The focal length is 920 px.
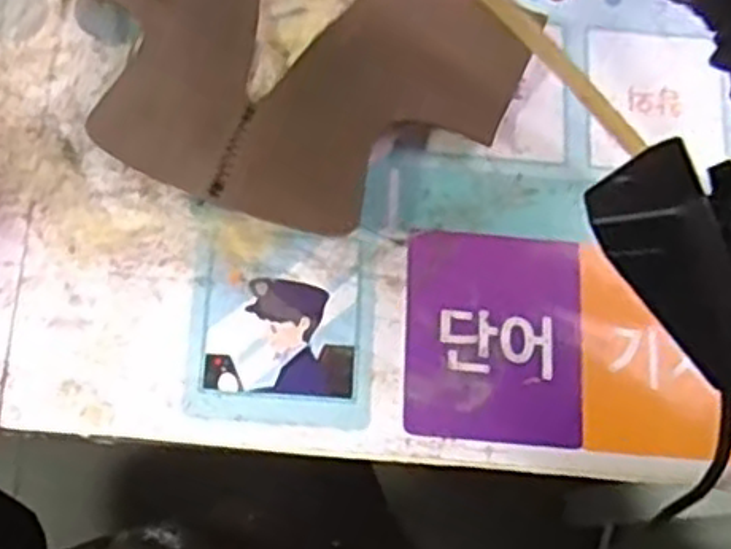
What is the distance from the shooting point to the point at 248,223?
1.236 feet

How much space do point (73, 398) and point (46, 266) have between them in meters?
0.056

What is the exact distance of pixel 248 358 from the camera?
0.357 meters

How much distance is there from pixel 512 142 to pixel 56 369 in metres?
0.214

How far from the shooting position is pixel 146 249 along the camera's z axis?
1.205 ft

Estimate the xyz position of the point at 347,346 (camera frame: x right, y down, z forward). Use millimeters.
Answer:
(-9, 29, 364)

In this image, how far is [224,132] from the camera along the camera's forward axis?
1.185ft

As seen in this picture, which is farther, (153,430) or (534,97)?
(534,97)

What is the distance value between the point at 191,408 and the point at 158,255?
64mm

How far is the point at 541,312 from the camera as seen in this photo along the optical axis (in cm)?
38.1

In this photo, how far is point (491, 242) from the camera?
38.8 centimetres

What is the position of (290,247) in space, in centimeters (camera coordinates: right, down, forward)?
(-3.2, -1.1, 37.4)

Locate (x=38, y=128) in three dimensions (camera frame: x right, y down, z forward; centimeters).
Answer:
(-13.9, -6.2, 37.8)

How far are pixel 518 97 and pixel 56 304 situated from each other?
0.216 m

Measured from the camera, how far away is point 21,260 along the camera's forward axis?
360 millimetres

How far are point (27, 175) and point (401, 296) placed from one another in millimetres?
162

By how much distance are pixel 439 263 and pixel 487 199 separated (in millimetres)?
38

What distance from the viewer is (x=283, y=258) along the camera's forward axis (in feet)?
1.221

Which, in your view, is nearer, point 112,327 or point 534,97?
point 112,327

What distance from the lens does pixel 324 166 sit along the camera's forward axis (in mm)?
364
